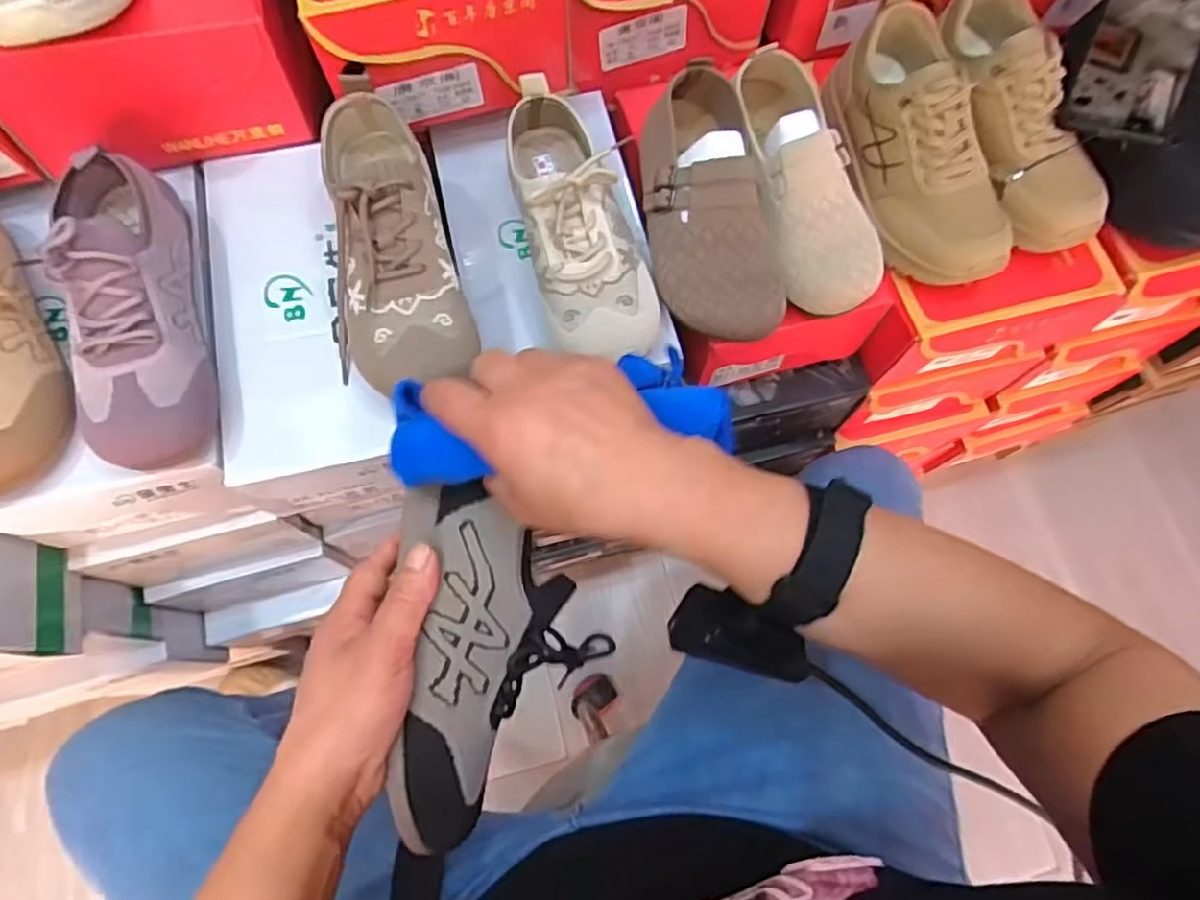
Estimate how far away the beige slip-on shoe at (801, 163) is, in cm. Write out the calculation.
Edge pixels: (775, 45), (840, 313)
Physical size parallel to the image plane ≈ 21.8 cm
Size in pixels = √((840 − 775)² + (313 − 45)²) = 276 px
Focal length ≈ 670 px
Depth = focal length × physical size / size in pixels = 670 × 21.8 / 276 = 52.9 cm
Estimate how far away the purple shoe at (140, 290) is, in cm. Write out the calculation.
Edge pixels: (101, 149), (150, 470)
Physical size parallel to the image plane ≈ 21.3 cm
Size in pixels = √((150 − 101)² + (470 − 149)²) = 325 px
Depth = focal length × physical size / size in pixels = 670 × 21.3 / 325 = 43.9 cm
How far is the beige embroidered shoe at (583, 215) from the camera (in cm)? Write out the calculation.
Edge pixels: (536, 73), (617, 359)
Physical size parallel to the image plane ≈ 22.2 cm
Size in pixels = √((617 − 536)² + (359 − 73)²) = 297 px
Depth = focal length × physical size / size in pixels = 670 × 22.2 / 297 = 50.1 cm
